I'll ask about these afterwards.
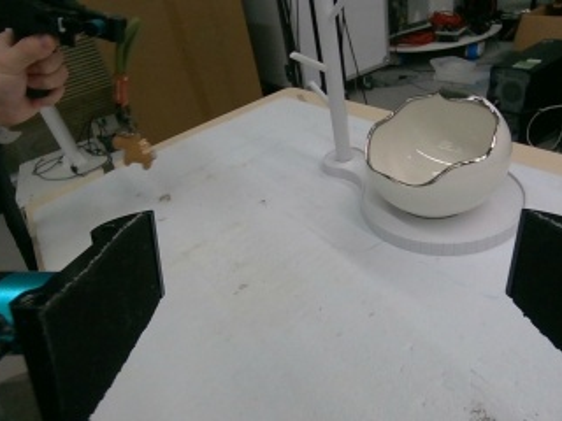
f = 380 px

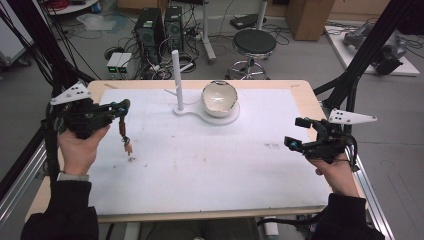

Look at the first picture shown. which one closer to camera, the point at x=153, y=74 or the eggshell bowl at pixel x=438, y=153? The eggshell bowl at pixel x=438, y=153
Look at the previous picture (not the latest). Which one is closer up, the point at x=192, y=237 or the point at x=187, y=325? The point at x=187, y=325
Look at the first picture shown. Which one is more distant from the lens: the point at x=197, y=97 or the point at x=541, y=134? The point at x=197, y=97
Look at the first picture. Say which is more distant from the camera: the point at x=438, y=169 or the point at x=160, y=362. The point at x=438, y=169
